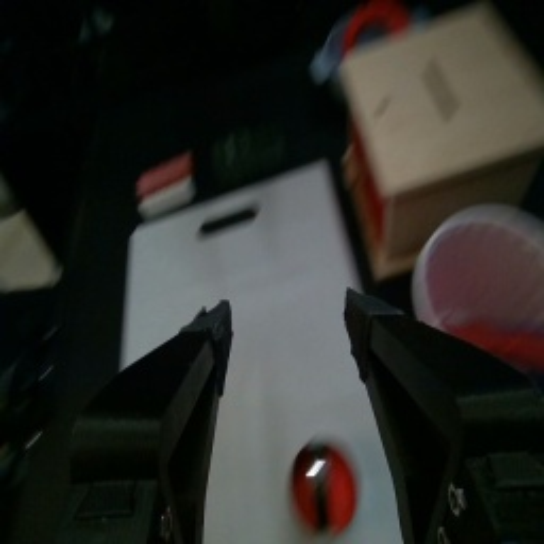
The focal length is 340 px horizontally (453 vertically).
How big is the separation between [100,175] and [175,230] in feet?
0.599

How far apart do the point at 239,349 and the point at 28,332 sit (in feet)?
0.894

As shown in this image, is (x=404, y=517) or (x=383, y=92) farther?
(x=383, y=92)

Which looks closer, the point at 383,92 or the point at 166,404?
the point at 166,404

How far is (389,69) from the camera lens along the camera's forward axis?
36.7cm

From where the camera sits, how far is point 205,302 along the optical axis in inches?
15.22

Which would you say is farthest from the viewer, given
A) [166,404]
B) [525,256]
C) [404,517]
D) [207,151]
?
[207,151]

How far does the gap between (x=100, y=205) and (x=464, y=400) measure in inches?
20.86

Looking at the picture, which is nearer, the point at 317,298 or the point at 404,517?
the point at 404,517

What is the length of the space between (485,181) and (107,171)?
0.520 m

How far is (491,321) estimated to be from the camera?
0.304m

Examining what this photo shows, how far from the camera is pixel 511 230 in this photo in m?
0.266

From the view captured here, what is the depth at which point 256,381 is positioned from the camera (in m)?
0.334

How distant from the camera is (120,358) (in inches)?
14.67

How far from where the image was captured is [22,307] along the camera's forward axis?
43.1cm

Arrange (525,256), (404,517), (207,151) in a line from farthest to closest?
(207,151)
(525,256)
(404,517)

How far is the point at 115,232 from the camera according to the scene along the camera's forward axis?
1.524 feet

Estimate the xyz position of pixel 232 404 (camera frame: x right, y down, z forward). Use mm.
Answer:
(-40, 99, 327)

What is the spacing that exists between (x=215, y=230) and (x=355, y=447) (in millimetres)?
257

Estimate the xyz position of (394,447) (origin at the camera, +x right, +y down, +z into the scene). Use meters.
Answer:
(0.038, 0.042, 0.106)

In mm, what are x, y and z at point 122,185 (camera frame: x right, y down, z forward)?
(-232, -97, 509)

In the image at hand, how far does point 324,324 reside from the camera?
0.350m
